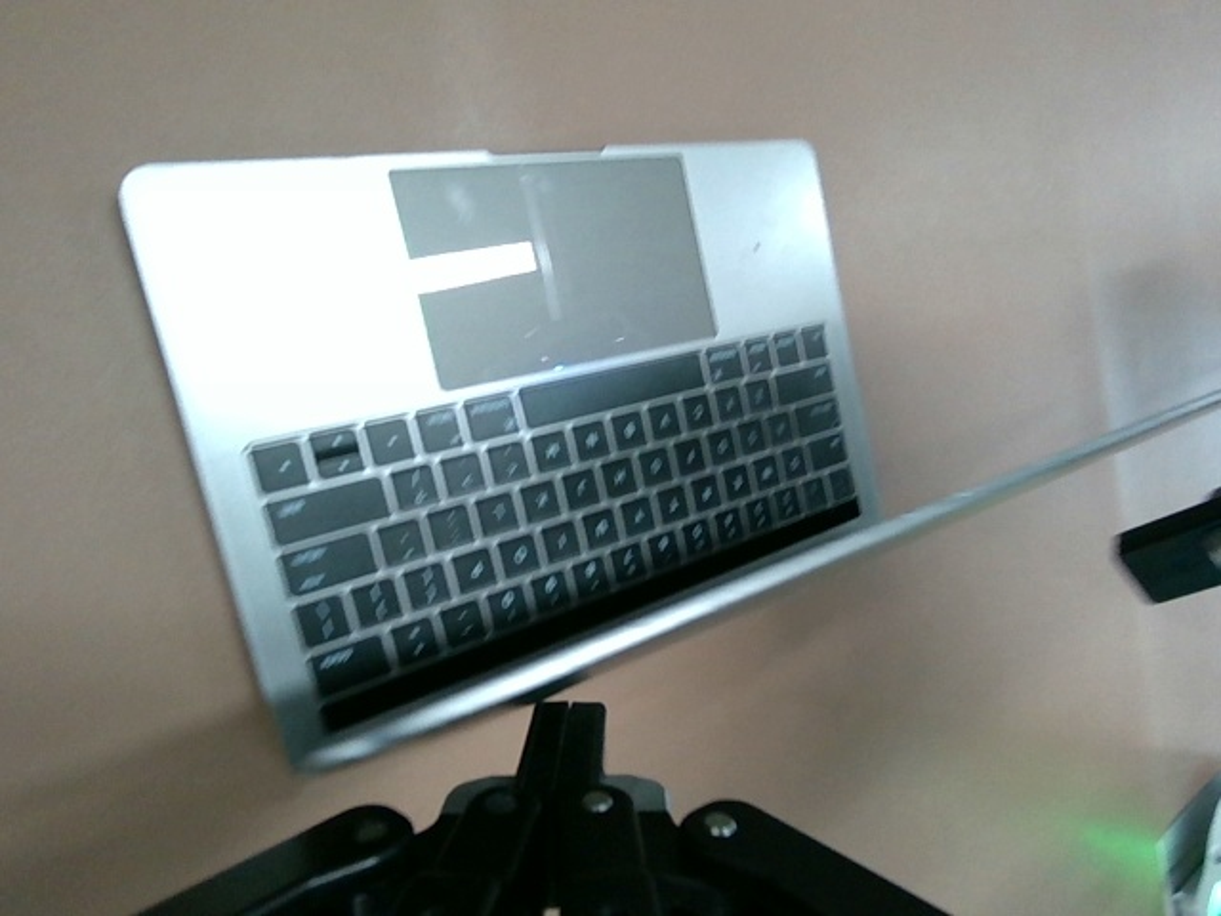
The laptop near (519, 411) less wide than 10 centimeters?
no
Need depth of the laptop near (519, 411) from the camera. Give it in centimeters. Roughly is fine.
approx. 30 centimeters
